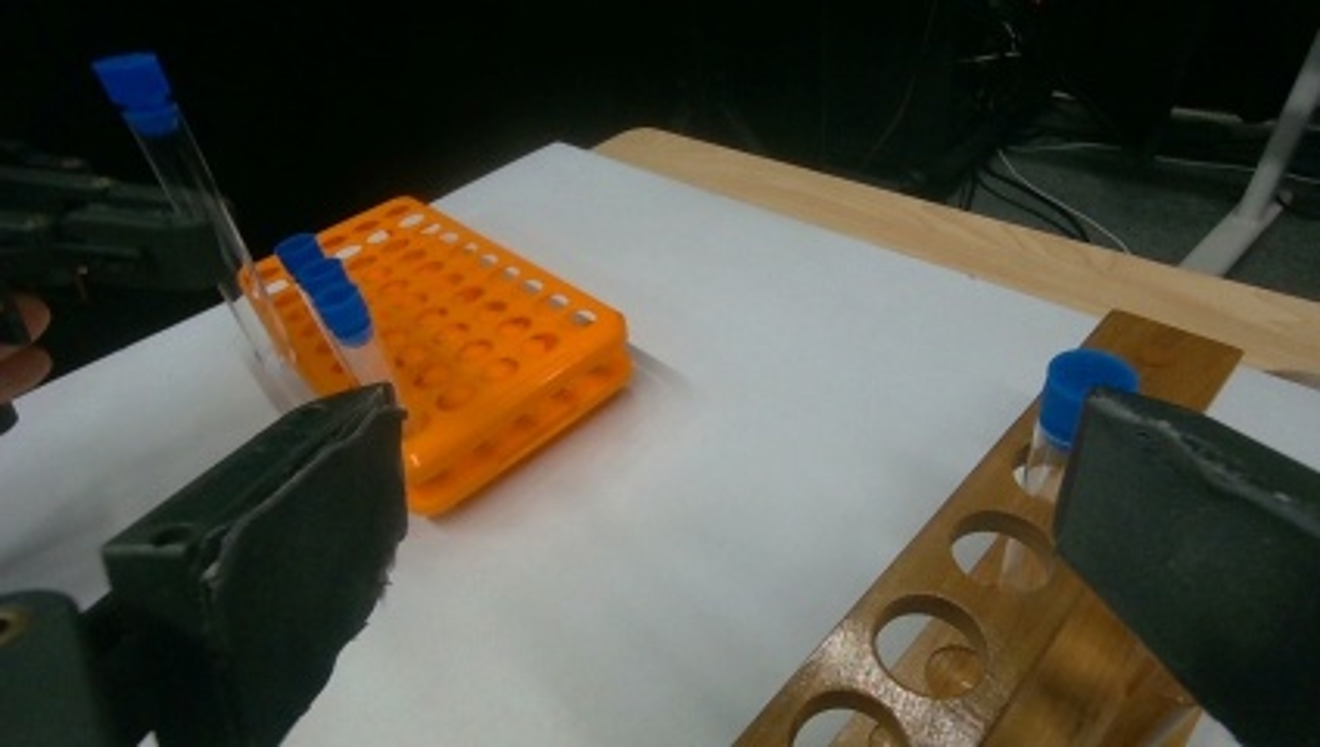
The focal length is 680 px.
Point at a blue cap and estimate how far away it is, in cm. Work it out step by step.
Location: (1084, 368)
Endpoints: (1040, 421), (1115, 356)
Size in the image = sqrt((1115 - 1040)^2 + (421 - 356)^2) = 99 px
Physical size: about 2.0 cm
Distance from the camera = focal length * physical size / size in the image = 680 * 2.0 / 99 = 13.7 cm
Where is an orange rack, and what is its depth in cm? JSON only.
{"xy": [505, 347], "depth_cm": 31.3}
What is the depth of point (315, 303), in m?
0.23
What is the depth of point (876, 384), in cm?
32.5
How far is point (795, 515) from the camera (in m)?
0.28
